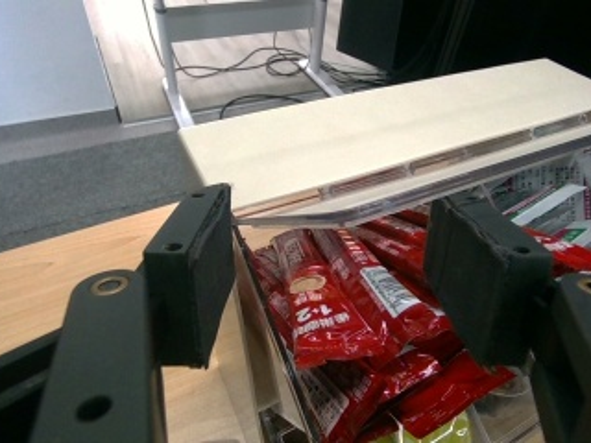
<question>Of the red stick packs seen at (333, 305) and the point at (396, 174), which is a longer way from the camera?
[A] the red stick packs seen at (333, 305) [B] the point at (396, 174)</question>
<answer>[B] the point at (396, 174)</answer>
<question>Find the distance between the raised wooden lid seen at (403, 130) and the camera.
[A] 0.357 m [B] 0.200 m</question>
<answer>[B] 0.200 m</answer>
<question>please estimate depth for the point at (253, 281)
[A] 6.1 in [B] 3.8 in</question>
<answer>[A] 6.1 in</answer>
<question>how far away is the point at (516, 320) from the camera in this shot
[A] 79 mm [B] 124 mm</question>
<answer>[A] 79 mm</answer>
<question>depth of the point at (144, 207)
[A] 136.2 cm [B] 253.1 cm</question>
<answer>[A] 136.2 cm</answer>
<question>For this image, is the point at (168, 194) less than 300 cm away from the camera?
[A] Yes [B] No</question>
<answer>[A] Yes</answer>
